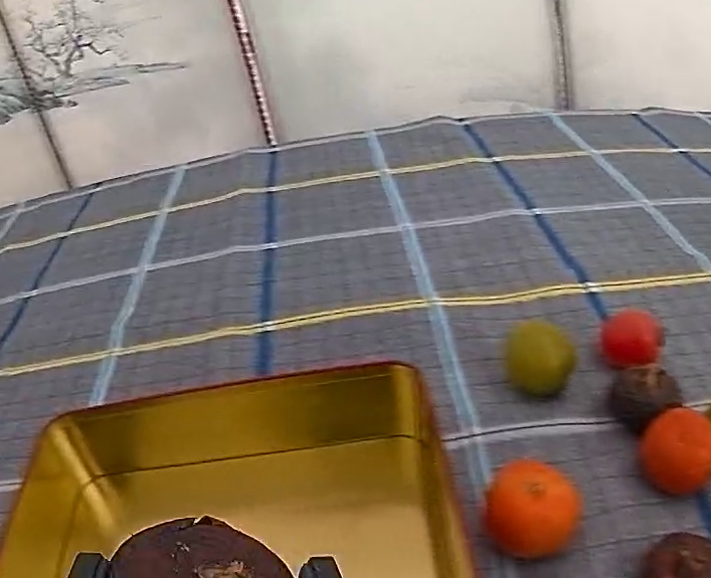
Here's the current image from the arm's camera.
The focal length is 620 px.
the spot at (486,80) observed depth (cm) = 95.3
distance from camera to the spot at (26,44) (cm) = 99.3
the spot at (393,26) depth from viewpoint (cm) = 89.6
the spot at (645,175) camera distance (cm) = 51.4
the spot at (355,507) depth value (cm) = 25.9
